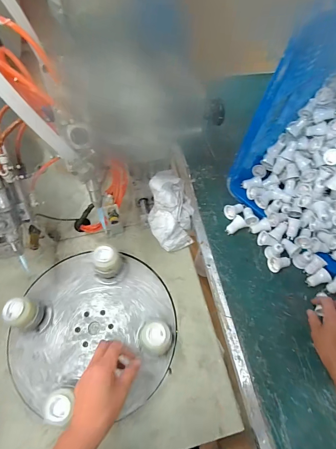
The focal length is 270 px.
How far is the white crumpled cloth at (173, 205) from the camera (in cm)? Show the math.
Endpoints: (171, 170), (168, 251)
Real span ≈ 19.3 cm
Span in the image = √((171 − 168)² + (251 − 170)²) = 81 px
Depth = focal length × real span / span in the image = 270 × 19.3 / 81 = 64.3 cm
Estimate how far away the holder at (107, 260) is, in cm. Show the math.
Endpoints: (107, 245), (107, 278)
Real span ≈ 7.3 cm
Span in the image = 278 − 245 = 33 px
Depth = focal length × real span / span in the image = 270 × 7.3 / 33 = 59.7 cm
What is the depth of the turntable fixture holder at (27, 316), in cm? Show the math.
Endpoints: (1, 314), (53, 314)
Real span ≈ 10.2 cm
Span in the image = 53 − 1 = 52 px
Depth = focal length × real span / span in the image = 270 × 10.2 / 52 = 53.0 cm
